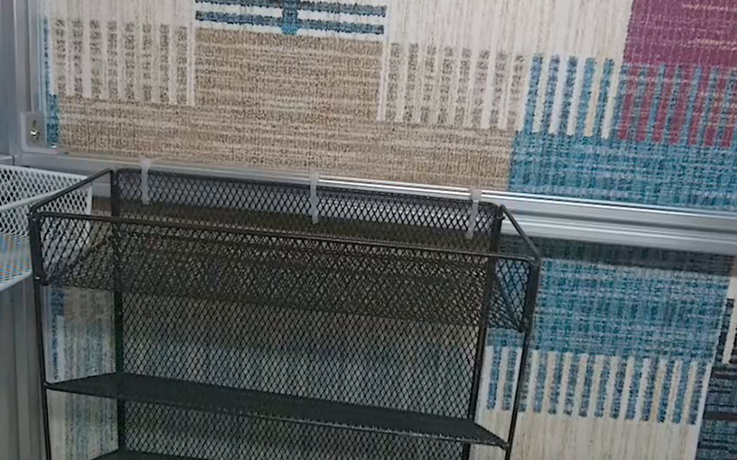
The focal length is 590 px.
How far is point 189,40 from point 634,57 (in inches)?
14.73

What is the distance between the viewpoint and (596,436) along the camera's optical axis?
0.581 m

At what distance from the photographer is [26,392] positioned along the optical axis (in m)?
0.546

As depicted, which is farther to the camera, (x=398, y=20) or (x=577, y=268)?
(x=577, y=268)

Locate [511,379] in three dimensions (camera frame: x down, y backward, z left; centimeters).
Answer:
(13.2, -56.9, -13.5)

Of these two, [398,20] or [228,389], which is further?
[228,389]

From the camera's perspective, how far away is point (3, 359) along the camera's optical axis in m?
0.531

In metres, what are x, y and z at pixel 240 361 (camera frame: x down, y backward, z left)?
(0.115, -0.556, 0.121)

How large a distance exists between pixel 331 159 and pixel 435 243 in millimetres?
115

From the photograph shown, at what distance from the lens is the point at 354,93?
0.505 metres

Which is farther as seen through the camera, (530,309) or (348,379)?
(348,379)

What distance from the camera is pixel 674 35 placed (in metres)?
0.493

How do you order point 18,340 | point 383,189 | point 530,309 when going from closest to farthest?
point 530,309 → point 383,189 → point 18,340

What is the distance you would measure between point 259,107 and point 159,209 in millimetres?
116

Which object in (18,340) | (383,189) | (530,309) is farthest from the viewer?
(18,340)

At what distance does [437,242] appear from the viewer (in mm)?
492

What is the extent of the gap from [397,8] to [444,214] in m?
0.164

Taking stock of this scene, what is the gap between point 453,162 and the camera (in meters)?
0.520

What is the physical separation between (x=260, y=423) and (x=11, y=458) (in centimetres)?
23.2

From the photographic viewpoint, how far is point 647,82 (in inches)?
19.81

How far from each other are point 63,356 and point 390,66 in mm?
390

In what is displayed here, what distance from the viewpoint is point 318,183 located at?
0.479 meters

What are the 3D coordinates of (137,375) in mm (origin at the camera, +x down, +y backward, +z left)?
(124, -541, 211)
